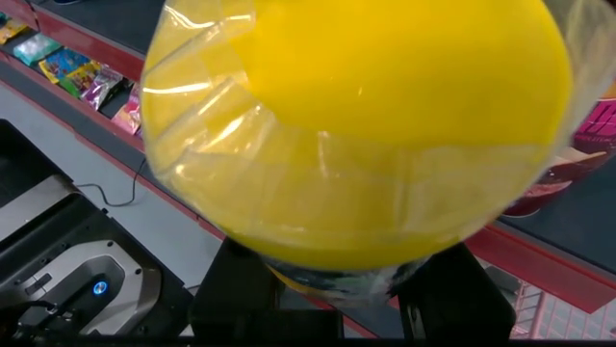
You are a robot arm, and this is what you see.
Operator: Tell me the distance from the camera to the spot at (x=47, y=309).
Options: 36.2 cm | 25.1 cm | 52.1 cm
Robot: 36.2 cm
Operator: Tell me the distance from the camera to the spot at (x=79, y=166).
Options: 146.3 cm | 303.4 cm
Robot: 146.3 cm
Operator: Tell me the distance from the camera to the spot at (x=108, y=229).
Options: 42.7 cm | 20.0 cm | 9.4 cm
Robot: 42.7 cm
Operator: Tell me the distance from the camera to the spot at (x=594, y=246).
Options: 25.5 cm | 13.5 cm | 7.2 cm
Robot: 25.5 cm
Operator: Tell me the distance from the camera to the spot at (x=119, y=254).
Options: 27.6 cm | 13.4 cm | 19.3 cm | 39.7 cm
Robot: 39.7 cm
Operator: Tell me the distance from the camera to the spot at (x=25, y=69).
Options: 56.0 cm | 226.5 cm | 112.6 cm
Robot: 112.6 cm
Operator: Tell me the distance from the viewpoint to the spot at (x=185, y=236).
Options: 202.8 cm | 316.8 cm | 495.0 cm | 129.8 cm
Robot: 129.8 cm
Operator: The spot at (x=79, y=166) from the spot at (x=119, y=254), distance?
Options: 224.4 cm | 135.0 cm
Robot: 135.0 cm
